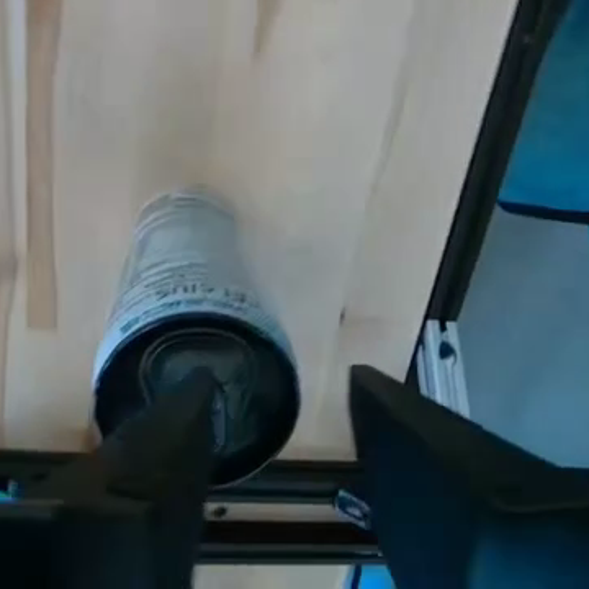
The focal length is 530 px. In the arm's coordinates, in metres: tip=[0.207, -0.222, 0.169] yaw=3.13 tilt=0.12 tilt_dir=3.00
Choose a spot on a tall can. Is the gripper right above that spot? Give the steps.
Tall can: pixel (192, 319)
Where the gripper would land: (265, 337)
Error right in the image ≈ -0.019 m
Error up in the image ≈ 0.007 m
Image right, in the arm's axes = (cos(yaw), sin(yaw)) = (cos(3.13), sin(3.13)) = (-1.000, 0.012)
Image up, in the arm's axes = (-sin(yaw), cos(yaw)) = (-0.012, -1.000)
Move = error right × image right + error up × image up = -0.019 × (-1.000, 0.012) + 0.007 × (-0.012, -1.000) = (0.019, -0.007) m
New position = tip + move = (0.207, -0.222) + (0.019, -0.007) = (0.226, -0.229) m
Distance to move = √(0.019² + (-0.007)²) = 0.02025 m
Lined up (within 0.02 m)? 0.02025 ≥ 0.02, so no
